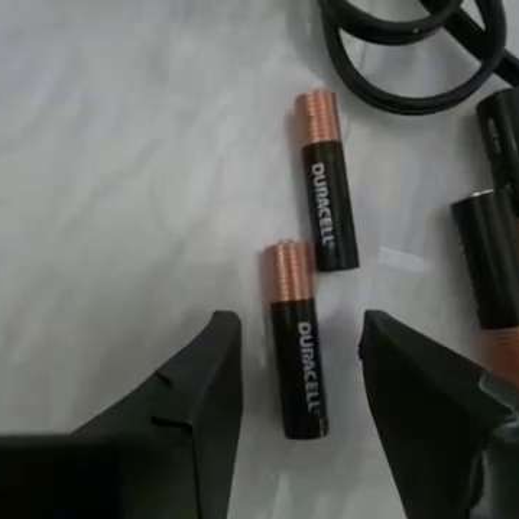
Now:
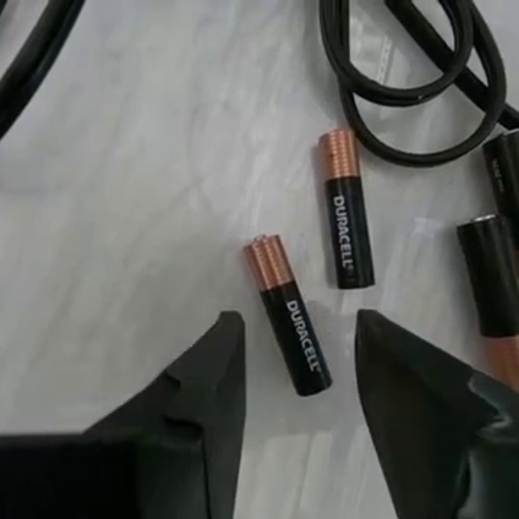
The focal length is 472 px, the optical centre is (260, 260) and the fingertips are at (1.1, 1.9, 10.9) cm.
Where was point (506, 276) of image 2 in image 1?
[508, 260]
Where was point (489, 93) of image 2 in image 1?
[486, 36]
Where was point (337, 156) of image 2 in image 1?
[316, 118]
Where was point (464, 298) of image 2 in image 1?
[461, 285]
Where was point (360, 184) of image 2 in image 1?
[342, 149]
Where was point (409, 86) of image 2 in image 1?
[403, 18]
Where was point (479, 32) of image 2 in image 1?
out of view
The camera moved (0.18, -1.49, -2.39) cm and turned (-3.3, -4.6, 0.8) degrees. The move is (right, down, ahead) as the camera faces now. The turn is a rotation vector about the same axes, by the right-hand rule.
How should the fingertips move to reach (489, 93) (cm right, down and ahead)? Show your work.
Match in image 1: (486, 36)
Lens distortion: small
With the camera's turn undone = (486, 36) rotated by (3.3, 4.6, -0.8) degrees = (539, -13)
Disparity in y = -13 − 93 = -106 px
Pixels from centre = -13 − 260 = -273 px
Depth = (focal length × move down − pixels from centre × move ahead) / disparity = (472 × (-1.49) − (-273) × (-2.39)) / (-106) = (-703.28 − 652.47) / (-106) = -1355.75 / (-106) = 12.8 cm
Right of the camera = (x − centre x) × depth / focal length = (489 − 260) × 12.8 / 472 = 6.2 cm
Down from the camera = (y − centre y) × depth / focal length = (93 − 260) × 12.8 / 472 = -4.5 cm
From the fingertips = (right, down, depth) − fingertips = (6.2, -4.5, 12.8) − (1.1, 1.9, 10.9) = (5.1, -6.4, 1.9) cm
Would the fingertips close on that exact spot? no
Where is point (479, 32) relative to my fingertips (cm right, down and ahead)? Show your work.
Match in image 1: out of view, so can't triangulate
Depth ≈ 13.2 cm
Right of the camera = (x − centre x) × depth / focal length = (479 − 260) × 13.2 / 472 = 6.1 cm
Down from the camera = (y − centre y) × depth / focal length = (32 − 260) × 13.2 / 472 = -6.4 cm
From the fingertips = (right, down, depth) − fingertips = (6.1, -6.4, 13.2) − (1.1, 1.9, 10.9) = (5.0, -8.3, 2.3) cm
Would the fingertips close on that exact spot? no
